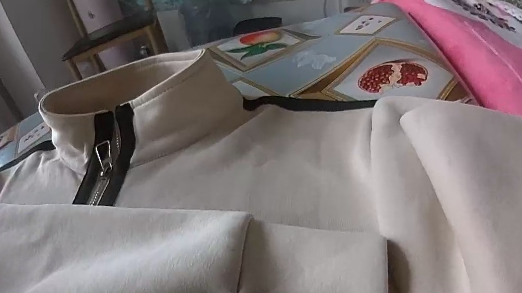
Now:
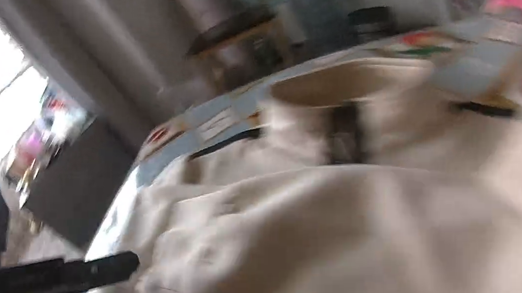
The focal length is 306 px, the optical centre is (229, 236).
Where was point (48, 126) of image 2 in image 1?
out of view
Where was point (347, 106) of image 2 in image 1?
[110, 112]
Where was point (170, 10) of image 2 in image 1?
[62, 11]
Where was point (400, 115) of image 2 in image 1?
[158, 117]
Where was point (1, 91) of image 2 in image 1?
out of view
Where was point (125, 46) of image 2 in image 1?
[11, 47]
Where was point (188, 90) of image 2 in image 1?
hidden
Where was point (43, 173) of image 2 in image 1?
out of view
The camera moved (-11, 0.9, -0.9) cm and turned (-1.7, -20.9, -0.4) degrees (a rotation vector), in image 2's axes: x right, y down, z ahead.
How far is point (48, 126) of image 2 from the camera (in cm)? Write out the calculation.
In image 1: out of view, so can't triangulate
Depth by eye ≈ 121.9 cm
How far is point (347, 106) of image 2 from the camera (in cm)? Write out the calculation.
In image 1: (110, 112)
Lens distortion: too large to triangulate
Depth by eye ≈ 23.3 cm
